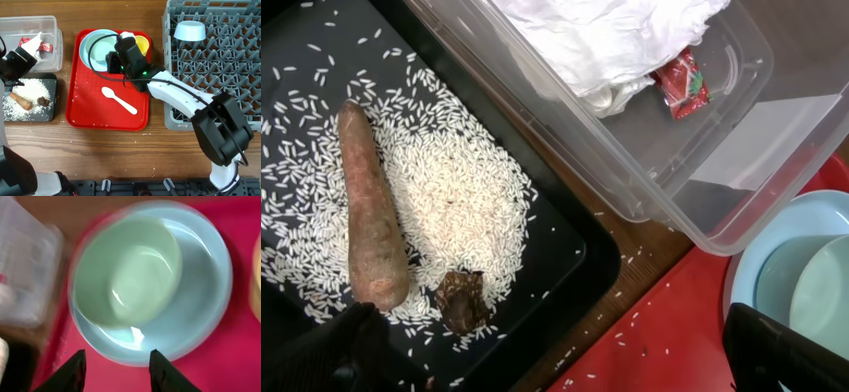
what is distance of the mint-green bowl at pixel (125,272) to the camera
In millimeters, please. 225 millimetres.
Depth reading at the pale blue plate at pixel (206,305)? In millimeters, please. 165 millimetres.
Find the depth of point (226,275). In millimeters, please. 162 millimetres.
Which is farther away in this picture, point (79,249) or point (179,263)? Point (79,249).
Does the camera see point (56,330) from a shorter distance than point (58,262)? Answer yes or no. Yes.
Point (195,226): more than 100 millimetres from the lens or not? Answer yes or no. Yes.
